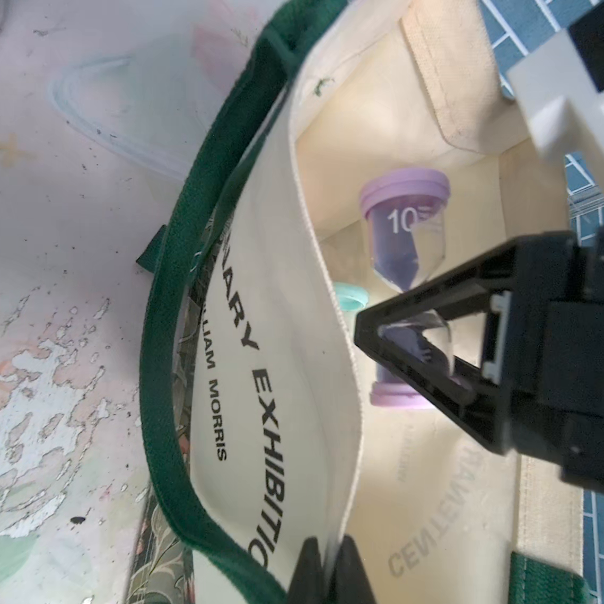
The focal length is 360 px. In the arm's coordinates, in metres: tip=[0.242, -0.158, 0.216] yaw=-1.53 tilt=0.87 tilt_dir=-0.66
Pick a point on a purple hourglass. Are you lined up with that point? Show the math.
Purple hourglass: pixel (404, 219)
Where the gripper would land if it went straight down: (158, 440)
Gap right in the image ≈ 0.065 m
Gap up in the image ≈ 0.110 m
Image right, in the arm's axes = (cos(yaw), sin(yaw)) = (cos(-1.53), sin(-1.53)) = (0.041, -0.999)
Image up, in the arm's axes = (-sin(yaw), cos(yaw)) = (0.999, 0.041)
Move = gap right × image right + gap up × image up = 0.065 × (0.041, -0.999) + 0.110 × (0.999, 0.041) = (0.113, -0.060) m
Goal = tip + move = (0.242, -0.158) + (0.113, -0.060) = (0.355, -0.218) m
Length of the move = √(0.113² + (-0.060)²) = 0.128 m
Lined up (within 0.02 m)? 0.128 ≥ 0.02, so no
